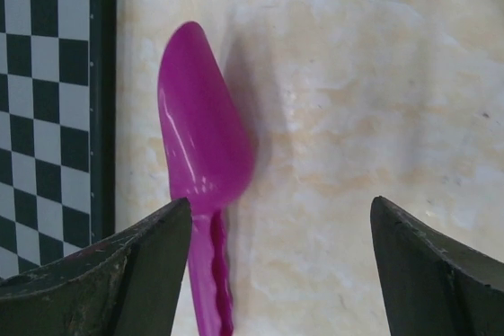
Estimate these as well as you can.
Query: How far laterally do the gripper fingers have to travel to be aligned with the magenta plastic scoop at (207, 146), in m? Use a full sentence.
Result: To line the gripper up with the magenta plastic scoop at (207, 146), it needs to move 0.04 meters to the left.
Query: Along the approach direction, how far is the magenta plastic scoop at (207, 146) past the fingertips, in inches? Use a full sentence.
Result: The gripper's remaining advance to be level with the magenta plastic scoop at (207, 146) is 3 inches.
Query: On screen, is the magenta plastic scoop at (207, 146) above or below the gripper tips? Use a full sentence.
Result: In the photo, the magenta plastic scoop at (207, 146) is above the gripper tips.
